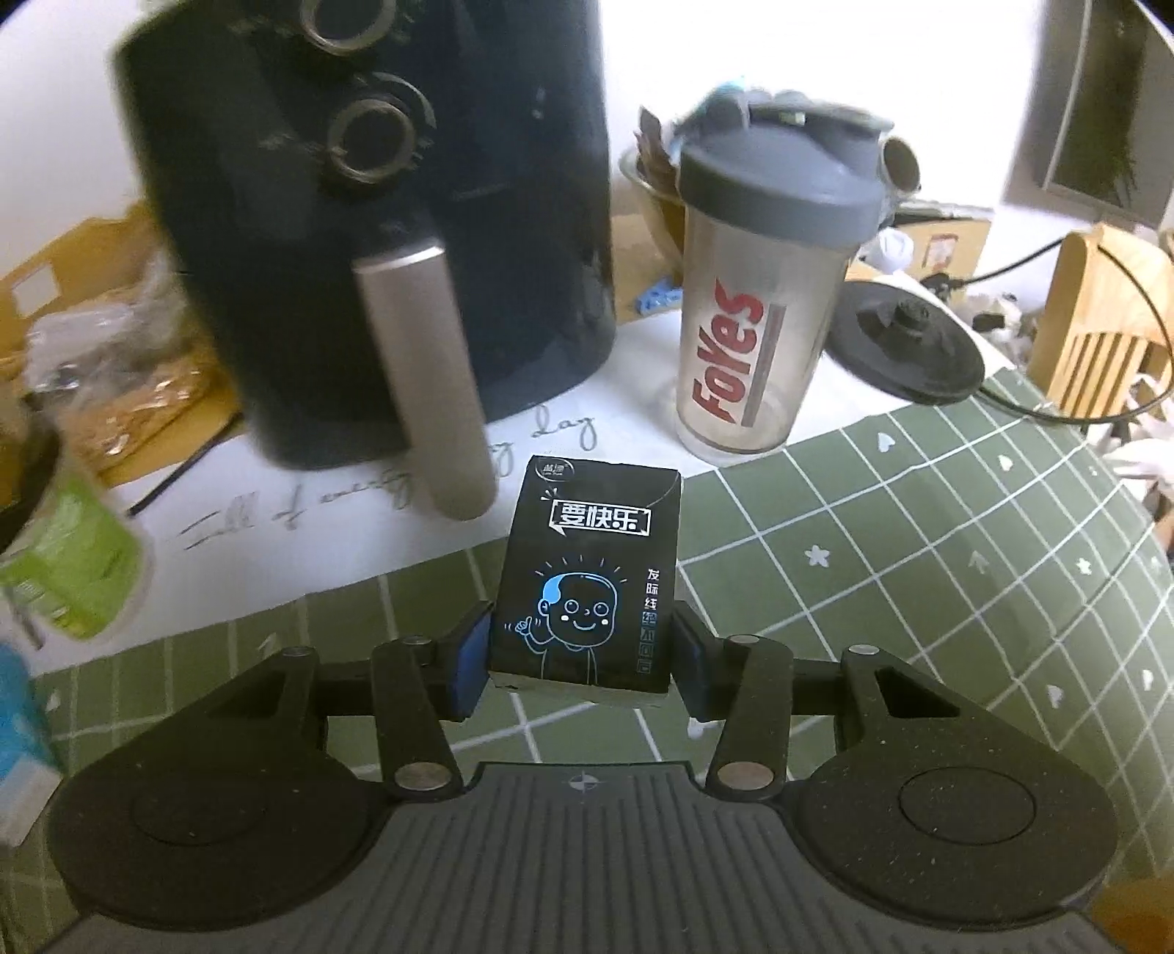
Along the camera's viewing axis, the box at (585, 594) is 131 mm out.
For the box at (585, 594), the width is 43 mm.
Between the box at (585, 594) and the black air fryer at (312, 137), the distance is 183 mm.
